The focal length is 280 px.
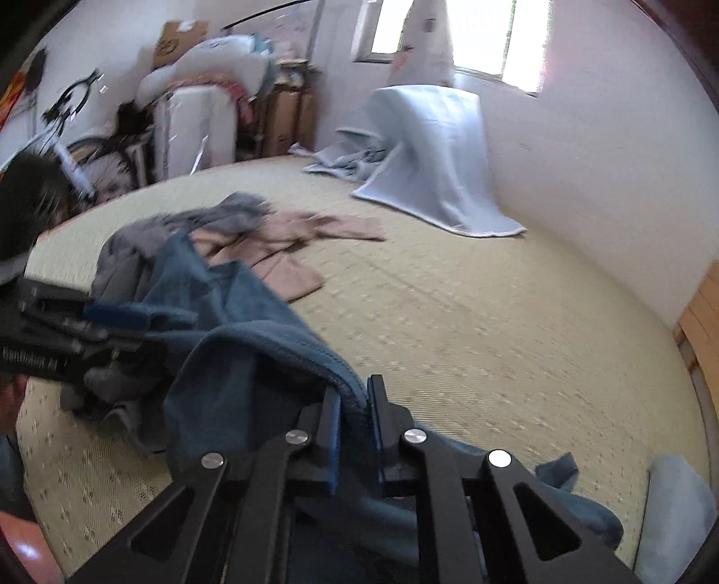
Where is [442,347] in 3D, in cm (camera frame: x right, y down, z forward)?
(11.0, 4.5, 33.3)

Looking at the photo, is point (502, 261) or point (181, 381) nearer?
point (181, 381)

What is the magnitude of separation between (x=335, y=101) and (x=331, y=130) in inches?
7.07

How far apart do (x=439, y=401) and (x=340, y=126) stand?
3.476 feet

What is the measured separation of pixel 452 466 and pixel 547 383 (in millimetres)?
350

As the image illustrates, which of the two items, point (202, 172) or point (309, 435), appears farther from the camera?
point (202, 172)

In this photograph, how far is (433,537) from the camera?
0.043 m

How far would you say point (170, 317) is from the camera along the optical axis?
196 mm

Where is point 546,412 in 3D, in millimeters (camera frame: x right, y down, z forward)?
(243, 128, 273)

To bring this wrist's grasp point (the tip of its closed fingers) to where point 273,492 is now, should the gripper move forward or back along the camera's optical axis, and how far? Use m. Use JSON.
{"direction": "back", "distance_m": 0.073}

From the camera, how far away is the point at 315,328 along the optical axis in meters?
0.324

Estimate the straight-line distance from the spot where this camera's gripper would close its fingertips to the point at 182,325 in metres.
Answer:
0.164

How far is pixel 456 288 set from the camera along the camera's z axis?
0.444 metres

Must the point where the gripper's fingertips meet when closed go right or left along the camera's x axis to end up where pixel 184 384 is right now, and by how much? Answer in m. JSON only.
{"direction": "left", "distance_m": 0.100}

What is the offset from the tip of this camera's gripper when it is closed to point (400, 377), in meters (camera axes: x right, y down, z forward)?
(0.049, 0.033, 0.161)

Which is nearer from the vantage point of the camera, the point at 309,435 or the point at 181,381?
the point at 309,435

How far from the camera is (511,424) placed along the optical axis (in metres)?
0.258

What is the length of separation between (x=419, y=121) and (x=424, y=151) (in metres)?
0.116

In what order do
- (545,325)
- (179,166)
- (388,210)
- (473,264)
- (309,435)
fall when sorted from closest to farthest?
(309,435)
(545,325)
(473,264)
(388,210)
(179,166)

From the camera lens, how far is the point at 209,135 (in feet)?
2.955

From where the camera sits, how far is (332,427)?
0.277ft

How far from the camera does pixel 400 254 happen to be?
49.3 centimetres

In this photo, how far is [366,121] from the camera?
0.861 meters

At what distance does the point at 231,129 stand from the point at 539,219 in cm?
140.2

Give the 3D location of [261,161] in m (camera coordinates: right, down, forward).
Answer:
(-0.368, -0.599, 0.943)

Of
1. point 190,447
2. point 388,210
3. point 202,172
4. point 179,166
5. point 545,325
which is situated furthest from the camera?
point 179,166

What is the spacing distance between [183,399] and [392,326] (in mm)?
262
